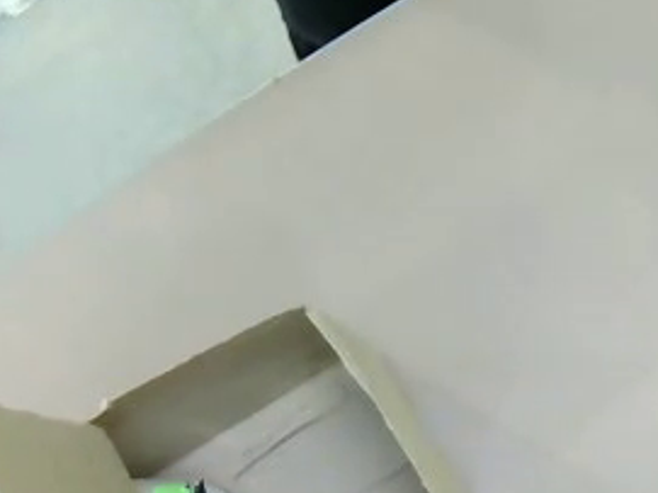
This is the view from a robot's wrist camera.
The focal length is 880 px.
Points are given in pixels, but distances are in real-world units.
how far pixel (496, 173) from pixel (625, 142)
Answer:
Around 60 mm, point to point.
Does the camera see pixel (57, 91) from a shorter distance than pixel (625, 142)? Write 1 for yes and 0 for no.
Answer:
0
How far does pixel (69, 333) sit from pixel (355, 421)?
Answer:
I get 153 mm.
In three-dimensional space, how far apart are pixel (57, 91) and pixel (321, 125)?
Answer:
approx 1346 mm
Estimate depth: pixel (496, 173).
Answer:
The depth is 391 mm.
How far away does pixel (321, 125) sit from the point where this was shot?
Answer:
424 mm from the camera.
